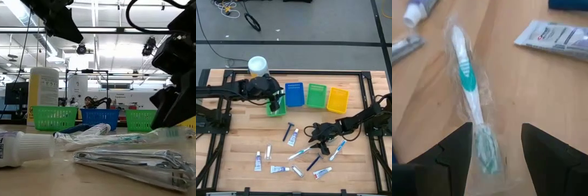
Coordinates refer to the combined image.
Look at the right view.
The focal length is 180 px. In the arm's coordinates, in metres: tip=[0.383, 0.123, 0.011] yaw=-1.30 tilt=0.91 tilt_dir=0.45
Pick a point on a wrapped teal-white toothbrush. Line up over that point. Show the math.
Wrapped teal-white toothbrush: at (469, 81)
Spot straight below the gripper: (504, 138)
Offset right in the picture ≈ -0.027 m
Offset up in the picture ≈ 0.049 m
Picture right, in the arm's axes = (cos(yaw), sin(yaw)) = (cos(-1.30), sin(-1.30)) = (0.267, -0.964)
Picture up, in the arm's axes = (-sin(yaw), cos(yaw)) = (0.964, 0.267)
Move = offset right · picture right + offset up · picture up = -0.027 · (0.267, -0.964) + 0.049 · (0.964, 0.267) = (0.040, 0.039) m
Target = tip + move = (0.383, 0.123) + (0.040, 0.039) = (0.423, 0.162) m
Length of the move = √(0.040² + 0.039²) = 0.056 m
Lined up already (within 0.02 m)? 0.056 ≥ 0.02, so no
